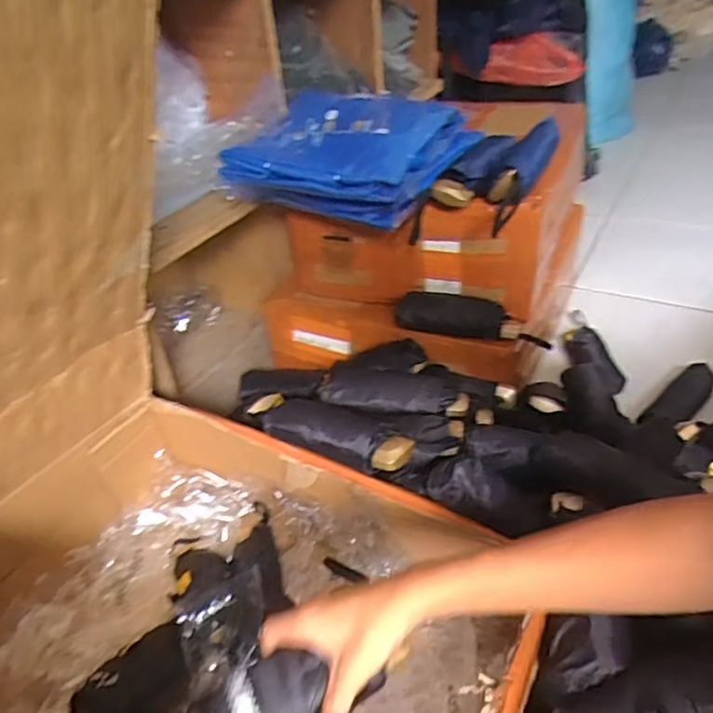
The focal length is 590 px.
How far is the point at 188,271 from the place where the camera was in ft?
3.76

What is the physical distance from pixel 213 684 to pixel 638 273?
135.1cm

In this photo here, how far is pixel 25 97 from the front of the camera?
38.3cm

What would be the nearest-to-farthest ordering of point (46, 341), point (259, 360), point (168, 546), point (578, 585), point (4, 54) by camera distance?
1. point (4, 54)
2. point (578, 585)
3. point (46, 341)
4. point (168, 546)
5. point (259, 360)

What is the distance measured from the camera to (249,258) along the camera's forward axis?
3.546 feet

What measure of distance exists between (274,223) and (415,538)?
58.6 centimetres

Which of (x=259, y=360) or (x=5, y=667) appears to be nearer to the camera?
(x=5, y=667)

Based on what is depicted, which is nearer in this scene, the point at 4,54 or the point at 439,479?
the point at 4,54

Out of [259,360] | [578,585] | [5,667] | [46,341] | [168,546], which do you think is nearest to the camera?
[578,585]

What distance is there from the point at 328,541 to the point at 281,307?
37.1 centimetres

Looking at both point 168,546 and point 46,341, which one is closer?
point 46,341

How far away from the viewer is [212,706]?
0.44m

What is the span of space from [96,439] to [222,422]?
0.507ft

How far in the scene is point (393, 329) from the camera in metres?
0.86

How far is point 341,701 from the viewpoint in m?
0.43

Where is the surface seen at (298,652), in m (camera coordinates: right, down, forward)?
(-0.044, 0.226, 0.450)

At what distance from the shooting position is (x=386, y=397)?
2.395 ft

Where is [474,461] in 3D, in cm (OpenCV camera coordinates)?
(11.4, 10.1, 57.1)

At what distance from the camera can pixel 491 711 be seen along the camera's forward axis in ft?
1.42

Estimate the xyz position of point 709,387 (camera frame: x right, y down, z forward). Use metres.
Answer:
(0.557, 0.049, 0.932)

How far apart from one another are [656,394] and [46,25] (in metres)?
0.93

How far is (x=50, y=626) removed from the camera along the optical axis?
2.230 ft

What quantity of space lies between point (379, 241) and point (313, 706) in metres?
0.57
